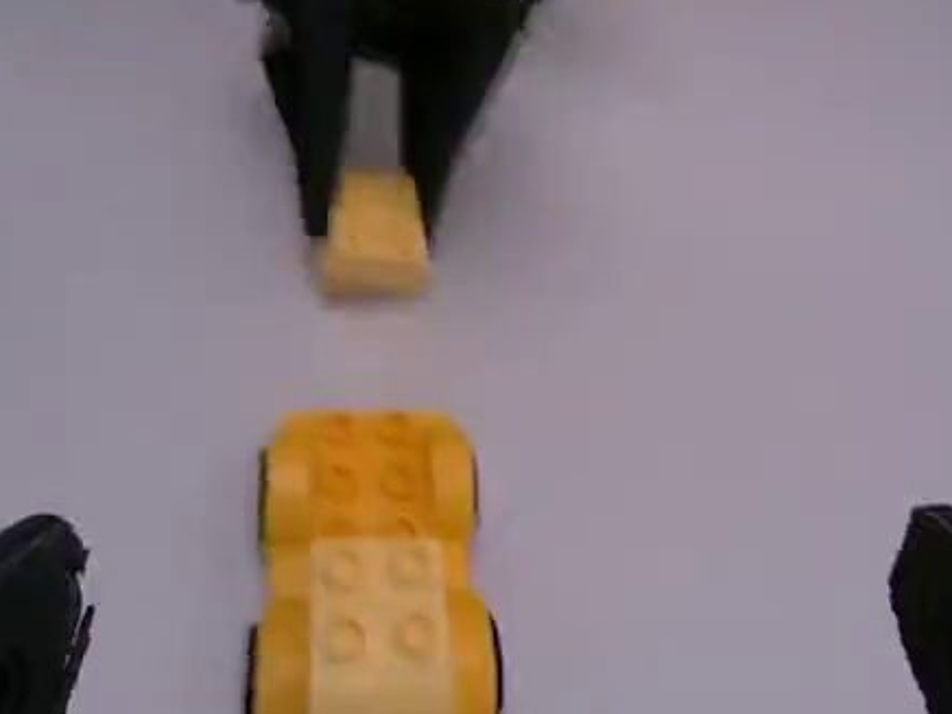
distance camera to the yellow block at pixel (376, 247): 28.5cm.
width (the yellow block at pixel (376, 247)): 3.2cm.
the orange-yellow wheeled block assembly at pixel (376, 660) camera distance: 19.1cm.
the orange-yellow wheeled block assembly at pixel (376, 660) ↔ the yellow block at pixel (376, 247) distance: 13.2cm.
